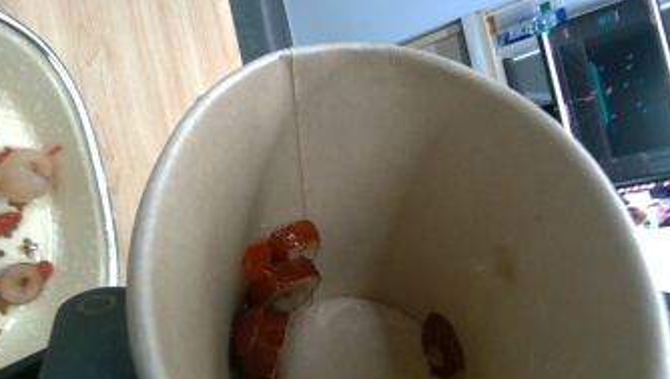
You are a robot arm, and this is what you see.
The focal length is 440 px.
Say which is more distant from the camera: the spot at pixel (x=61, y=187) or the spot at pixel (x=668, y=99).
=> spot at pixel (x=668, y=99)
Tell me the distance from the camera to the spot at pixel (x=49, y=319). Measure in feet. Number only.
=> 0.5
distance from camera to the spot at pixel (x=528, y=7) (feet)? Number only.
=> 4.4
Estimate the distance that separates the spot at pixel (x=528, y=7) and the spot at pixel (x=508, y=77). Measure in feet. Number only.
=> 0.8
Work out how far the spot at pixel (x=514, y=47) is from the camera's viewpoint. Measure in feet. Number only.
=> 4.8
Is the separation between the spot at pixel (x=508, y=77) and the camera under 2.9 ft?
=> No
Give the depth of the spot at pixel (x=582, y=35) relative to the camera. Measure in feet. Number only.
=> 5.0
